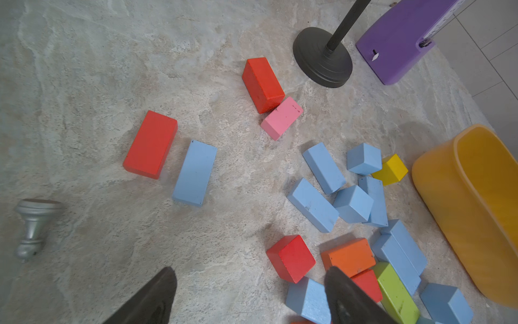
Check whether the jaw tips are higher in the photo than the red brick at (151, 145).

no

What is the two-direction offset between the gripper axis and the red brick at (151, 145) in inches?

left: 3.7 in, then up: 1.2 in

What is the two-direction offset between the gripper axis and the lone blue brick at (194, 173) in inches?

left: 2.2 in, then up: 0.2 in

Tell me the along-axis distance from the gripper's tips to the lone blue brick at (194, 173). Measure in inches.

approximately 3.6 in

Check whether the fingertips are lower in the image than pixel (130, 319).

no

